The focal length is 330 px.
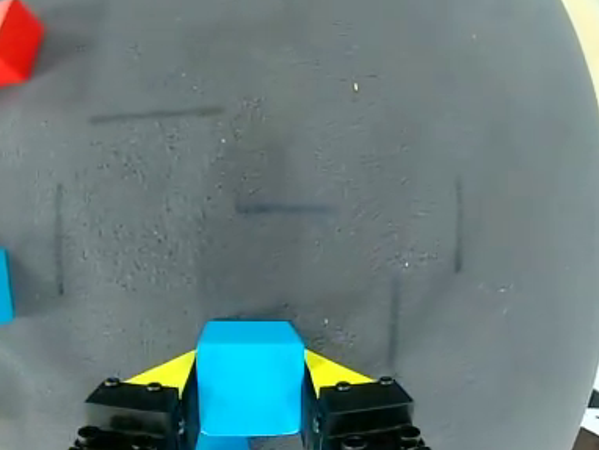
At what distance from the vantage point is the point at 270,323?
10.6 centimetres

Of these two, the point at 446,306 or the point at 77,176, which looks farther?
the point at 446,306

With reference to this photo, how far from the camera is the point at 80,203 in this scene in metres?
0.104

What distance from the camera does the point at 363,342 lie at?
12.3cm

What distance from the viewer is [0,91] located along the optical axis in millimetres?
95

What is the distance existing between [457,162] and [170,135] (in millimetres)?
119

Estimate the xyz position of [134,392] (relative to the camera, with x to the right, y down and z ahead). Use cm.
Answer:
(-3.9, 4.0, 6.5)

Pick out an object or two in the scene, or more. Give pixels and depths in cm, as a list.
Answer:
- blue cube [248, 375]: 8.3 cm

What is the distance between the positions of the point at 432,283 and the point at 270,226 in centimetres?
7.1

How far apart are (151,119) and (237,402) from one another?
101 mm

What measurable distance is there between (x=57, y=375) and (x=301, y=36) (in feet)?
0.569

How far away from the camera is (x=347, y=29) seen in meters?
0.126

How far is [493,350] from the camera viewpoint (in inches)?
5.41

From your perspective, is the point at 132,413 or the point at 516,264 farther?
the point at 516,264

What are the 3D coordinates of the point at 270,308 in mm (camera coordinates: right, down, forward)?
(-10, 30, 117)

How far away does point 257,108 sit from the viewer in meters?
0.118

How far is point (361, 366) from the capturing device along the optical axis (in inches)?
4.84

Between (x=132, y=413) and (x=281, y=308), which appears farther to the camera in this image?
(x=281, y=308)
